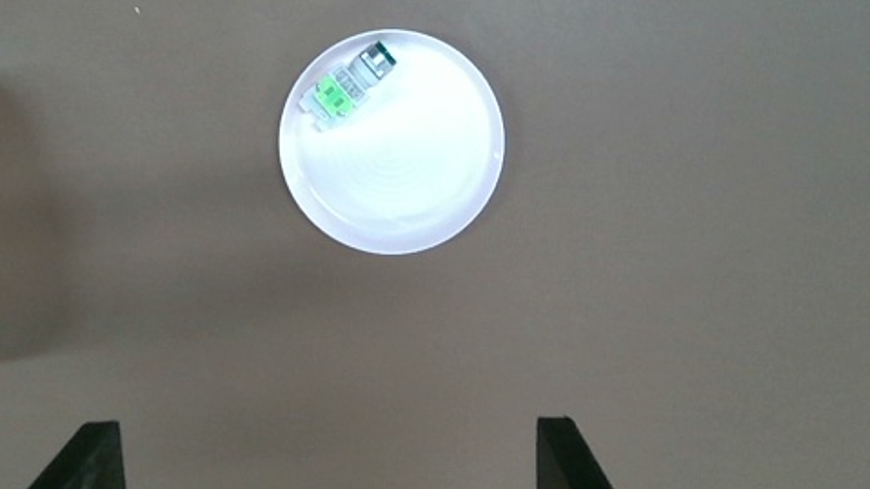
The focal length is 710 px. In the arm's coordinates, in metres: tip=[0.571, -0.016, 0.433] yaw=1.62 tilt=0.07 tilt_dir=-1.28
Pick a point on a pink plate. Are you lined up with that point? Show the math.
Pink plate: pixel (411, 184)
Going straight down, the gripper lands at: (391, 180)
Error right in the picture ≈ 0.017 m
Error up in the picture ≈ -0.005 m
Picture right, in the arm's axes = (cos(yaw), sin(yaw)) = (cos(1.62), sin(1.62)) = (-0.049, 0.999)
Picture up, in the arm's axes = (-sin(yaw), cos(yaw)) = (-0.999, -0.049)
Move = error right * picture right + error up * picture up = 0.017 * (-0.049, 0.999) + (-0.005) * (-0.999, -0.049) = (0.004, 0.017) m
Target = tip + move = (0.571, -0.016) + (0.004, 0.017) = (0.575, 0.001) m
Length of the move = sqrt(0.004^2 + 0.017^2) = 0.017 m
Lined up (within 0.02 m)? 0.017 < 0.02, so yes
